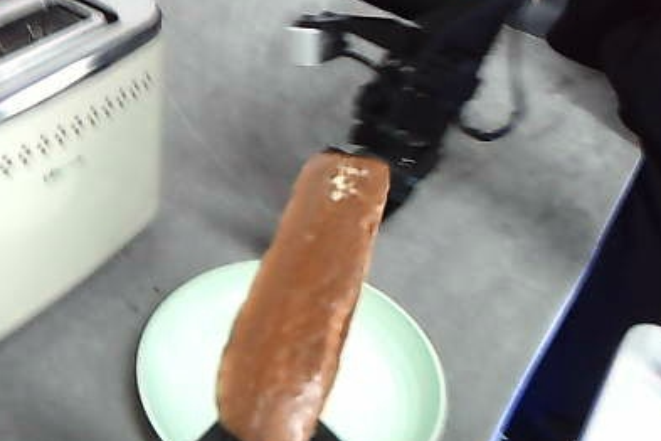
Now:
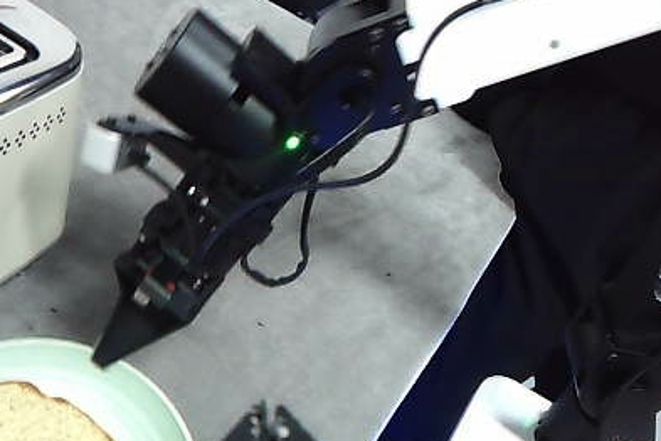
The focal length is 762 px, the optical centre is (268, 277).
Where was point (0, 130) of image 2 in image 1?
[85, 98]
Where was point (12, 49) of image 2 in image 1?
[90, 14]
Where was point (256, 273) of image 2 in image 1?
hidden
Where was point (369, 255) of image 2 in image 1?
[482, 207]
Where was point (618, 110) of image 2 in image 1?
out of view
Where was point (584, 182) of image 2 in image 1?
out of view
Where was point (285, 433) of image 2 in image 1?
on the gripper
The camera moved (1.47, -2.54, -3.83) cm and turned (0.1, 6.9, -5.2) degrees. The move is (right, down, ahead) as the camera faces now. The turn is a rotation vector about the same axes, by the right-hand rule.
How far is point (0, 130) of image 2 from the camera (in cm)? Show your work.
In image 1: (85, 98)
Lens distortion: small
Corrected for the turn = (85, 98) rotated by (-0.1, -6.9, 5.2) degrees = (3, 72)
Parallax in y = 72 - 130 = -58 px
Pixels from centre = 72 - 277 = -205 px
Depth = (focal length · move down - pixels from centre · move ahead) / parallax = (762 · (-2.54) - (-205) · (-3.83)) / (-58) = (-1935.48 - 785.15) / (-58) = -2720.63 / (-58) = 46.9 cm
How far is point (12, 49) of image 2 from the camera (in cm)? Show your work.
In image 1: (90, 14)
Lens distortion: small
Corrected for the turn = (90, 14) rotated by (-0.1, -6.9, 5.2) degrees = (16, -13)
Parallax in y = -13 - 49 = -62 px
Pixels from centre = -13 - 277 = -290 px
Depth = (focal length · move down - pixels from centre · move ahead) / parallax = (762 · (-2.54) - (-290) · (-3.83)) / (-62) = (-1935.48 - 1110.7) / (-62) = -3046.18 / (-62) = 49.1 cm
